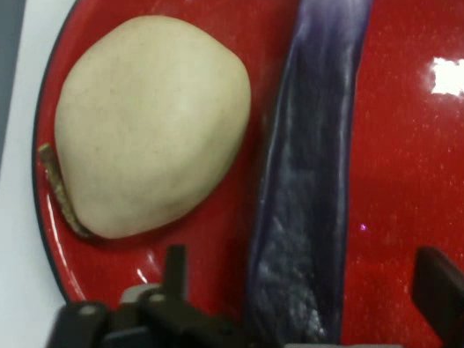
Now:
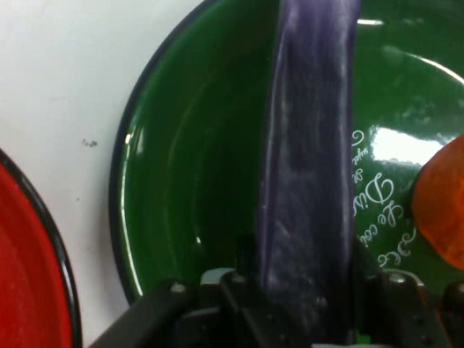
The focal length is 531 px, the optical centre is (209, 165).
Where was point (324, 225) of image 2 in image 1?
moved
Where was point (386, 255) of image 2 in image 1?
out of view
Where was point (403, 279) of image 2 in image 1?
on the gripper
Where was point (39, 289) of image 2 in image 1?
out of view
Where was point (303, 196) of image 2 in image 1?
moved
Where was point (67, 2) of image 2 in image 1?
out of view
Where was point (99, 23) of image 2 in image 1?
out of view
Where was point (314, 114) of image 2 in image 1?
moved
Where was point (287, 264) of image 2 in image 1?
moved
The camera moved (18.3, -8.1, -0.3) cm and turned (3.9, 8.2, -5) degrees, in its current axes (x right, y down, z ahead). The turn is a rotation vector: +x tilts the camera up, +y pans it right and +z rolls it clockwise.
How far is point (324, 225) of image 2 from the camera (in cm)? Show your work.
Same point in image 1: it moved, so can't triangulate
Depth by eye ~ 16.5 cm
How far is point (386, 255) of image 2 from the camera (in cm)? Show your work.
Same point in image 1: out of view, so can't triangulate
Depth by eye ~ 24.0 cm
